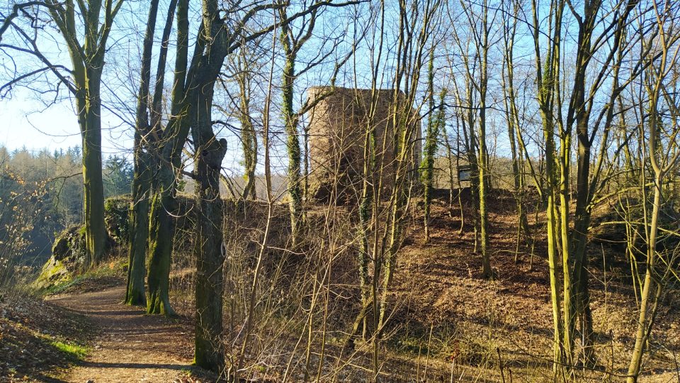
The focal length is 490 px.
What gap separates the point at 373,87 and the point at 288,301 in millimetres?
3412

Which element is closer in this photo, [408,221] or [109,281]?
[408,221]

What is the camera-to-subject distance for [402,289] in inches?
597

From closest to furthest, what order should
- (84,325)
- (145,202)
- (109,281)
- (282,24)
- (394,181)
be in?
(282,24)
(394,181)
(84,325)
(145,202)
(109,281)

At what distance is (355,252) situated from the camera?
38.4 ft

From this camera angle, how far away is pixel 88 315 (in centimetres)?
1026

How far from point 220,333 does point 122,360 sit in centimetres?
169

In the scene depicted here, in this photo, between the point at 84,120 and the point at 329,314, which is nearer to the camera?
the point at 329,314

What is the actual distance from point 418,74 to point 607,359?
247 inches

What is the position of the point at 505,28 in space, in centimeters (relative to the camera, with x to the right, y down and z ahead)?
(410, -403, 1218)

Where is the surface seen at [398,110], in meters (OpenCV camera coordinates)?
(1.09, -1.51, 9.18)

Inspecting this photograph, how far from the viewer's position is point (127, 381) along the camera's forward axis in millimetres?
6285

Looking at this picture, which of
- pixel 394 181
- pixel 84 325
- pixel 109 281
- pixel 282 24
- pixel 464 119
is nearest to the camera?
pixel 282 24

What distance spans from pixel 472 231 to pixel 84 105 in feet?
47.6

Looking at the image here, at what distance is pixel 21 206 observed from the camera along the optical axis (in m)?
8.84

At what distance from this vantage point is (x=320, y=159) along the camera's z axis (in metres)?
7.02

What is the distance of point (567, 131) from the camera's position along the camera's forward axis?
8070mm

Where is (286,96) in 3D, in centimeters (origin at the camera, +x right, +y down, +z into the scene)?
(-166, -293, 1522)

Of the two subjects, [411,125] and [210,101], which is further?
[411,125]

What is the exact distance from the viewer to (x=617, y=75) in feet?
29.3

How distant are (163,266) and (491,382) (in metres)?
7.04

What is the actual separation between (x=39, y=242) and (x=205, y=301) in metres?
23.4

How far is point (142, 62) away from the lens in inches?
353
